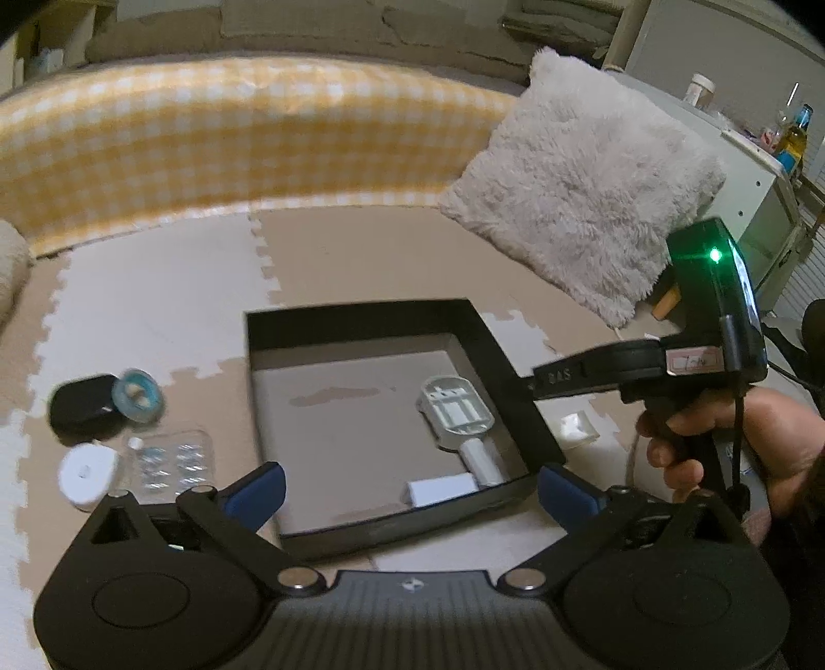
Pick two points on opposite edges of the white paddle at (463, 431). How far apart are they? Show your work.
Physical size: about 5.2 cm
Edges: (439, 446), (492, 415)
Size in the image = sqrt((492 - 439)^2 + (446 - 415)^2) = 61 px
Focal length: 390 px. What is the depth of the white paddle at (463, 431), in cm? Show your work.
Distance from the camera = focal length * physical size / size in the image = 390 * 5.2 / 61 = 33.2 cm
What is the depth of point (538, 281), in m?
0.546
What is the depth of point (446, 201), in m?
0.610
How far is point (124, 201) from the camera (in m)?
0.378
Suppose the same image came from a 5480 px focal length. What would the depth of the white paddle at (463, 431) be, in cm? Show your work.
Distance from the camera = focal length * physical size / size in the image = 5480 * 5.2 / 61 = 467.1 cm
